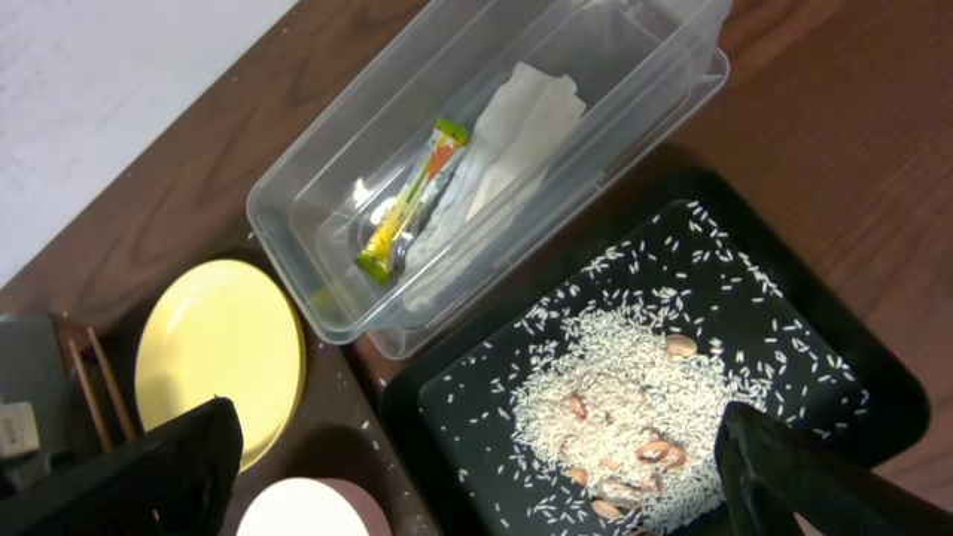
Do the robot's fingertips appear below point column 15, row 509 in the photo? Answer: no
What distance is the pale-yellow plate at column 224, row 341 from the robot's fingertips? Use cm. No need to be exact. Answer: around 41 cm
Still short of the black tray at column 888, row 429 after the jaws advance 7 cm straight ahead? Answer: yes
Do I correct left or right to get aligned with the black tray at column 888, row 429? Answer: right
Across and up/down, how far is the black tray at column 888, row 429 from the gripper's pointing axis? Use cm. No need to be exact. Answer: 23 cm right; 12 cm down
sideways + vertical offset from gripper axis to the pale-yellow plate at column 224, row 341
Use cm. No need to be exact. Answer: 23 cm left; 17 cm down
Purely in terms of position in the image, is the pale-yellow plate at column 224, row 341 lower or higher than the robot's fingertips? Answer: higher
